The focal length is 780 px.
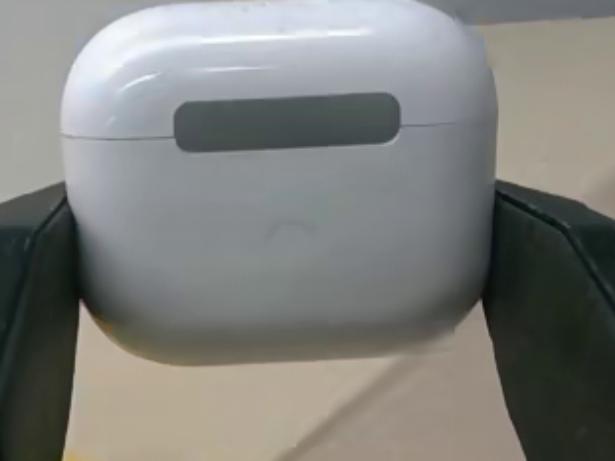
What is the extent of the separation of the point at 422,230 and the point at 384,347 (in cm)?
1.5

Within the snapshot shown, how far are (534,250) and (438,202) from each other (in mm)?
11

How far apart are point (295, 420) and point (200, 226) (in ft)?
0.84

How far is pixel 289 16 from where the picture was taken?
0.280ft

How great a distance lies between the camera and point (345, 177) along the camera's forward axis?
0.09 meters

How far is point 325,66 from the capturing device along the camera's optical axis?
0.270ft

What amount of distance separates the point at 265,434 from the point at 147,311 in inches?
9.80

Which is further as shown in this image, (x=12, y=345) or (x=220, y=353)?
(x=220, y=353)

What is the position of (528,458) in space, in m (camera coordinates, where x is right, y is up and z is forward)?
(0.022, -0.023, 0.086)

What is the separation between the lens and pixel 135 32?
0.08 metres

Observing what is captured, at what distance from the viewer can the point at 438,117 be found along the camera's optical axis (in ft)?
0.28

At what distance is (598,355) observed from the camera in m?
0.07

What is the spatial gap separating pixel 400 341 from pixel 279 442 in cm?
23.8

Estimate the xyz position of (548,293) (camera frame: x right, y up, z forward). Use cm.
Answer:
(2.4, -0.6, 8.2)

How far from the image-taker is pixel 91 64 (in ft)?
0.27

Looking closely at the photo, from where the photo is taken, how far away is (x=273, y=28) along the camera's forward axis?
3.30 inches

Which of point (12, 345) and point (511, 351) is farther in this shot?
point (511, 351)

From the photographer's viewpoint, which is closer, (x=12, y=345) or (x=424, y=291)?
(x=12, y=345)

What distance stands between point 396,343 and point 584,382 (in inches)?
0.90

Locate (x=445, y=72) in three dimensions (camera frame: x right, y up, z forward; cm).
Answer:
(1.5, 1.7, 8.4)

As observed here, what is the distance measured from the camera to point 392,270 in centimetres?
8.8
